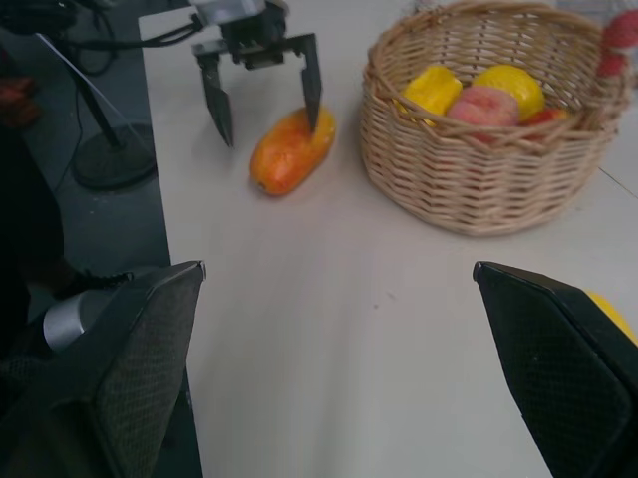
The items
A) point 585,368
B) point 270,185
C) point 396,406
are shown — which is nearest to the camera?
point 585,368

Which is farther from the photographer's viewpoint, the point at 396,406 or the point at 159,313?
the point at 396,406

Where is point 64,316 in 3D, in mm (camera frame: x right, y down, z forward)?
(-260, 81, 406)

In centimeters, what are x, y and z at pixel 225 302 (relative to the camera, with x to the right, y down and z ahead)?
(-6.9, 5.0, 30.8)

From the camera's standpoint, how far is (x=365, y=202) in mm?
357

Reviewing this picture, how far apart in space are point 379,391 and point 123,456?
219mm

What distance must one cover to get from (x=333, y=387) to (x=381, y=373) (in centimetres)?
3.3

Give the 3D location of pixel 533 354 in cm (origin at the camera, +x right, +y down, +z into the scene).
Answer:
(4.3, 2.3, 7.6)

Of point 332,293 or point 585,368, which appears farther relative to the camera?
point 332,293

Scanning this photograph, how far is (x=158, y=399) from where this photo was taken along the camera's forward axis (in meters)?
0.073

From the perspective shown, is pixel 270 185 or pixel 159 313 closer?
pixel 159 313

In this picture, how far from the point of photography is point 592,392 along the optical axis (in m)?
0.061

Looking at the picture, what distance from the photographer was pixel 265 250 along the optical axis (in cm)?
33.5

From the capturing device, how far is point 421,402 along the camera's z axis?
0.249m

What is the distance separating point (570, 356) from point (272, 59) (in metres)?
0.355

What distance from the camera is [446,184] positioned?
29.0 centimetres

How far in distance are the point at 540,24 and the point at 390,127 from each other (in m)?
0.195

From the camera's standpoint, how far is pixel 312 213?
35.5 centimetres

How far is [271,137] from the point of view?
353 millimetres

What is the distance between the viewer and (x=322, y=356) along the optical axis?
0.275 metres

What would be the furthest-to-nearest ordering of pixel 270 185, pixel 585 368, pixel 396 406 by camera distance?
pixel 270 185 > pixel 396 406 > pixel 585 368

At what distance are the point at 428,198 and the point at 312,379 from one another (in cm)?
16.3

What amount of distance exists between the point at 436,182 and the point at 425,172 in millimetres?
11
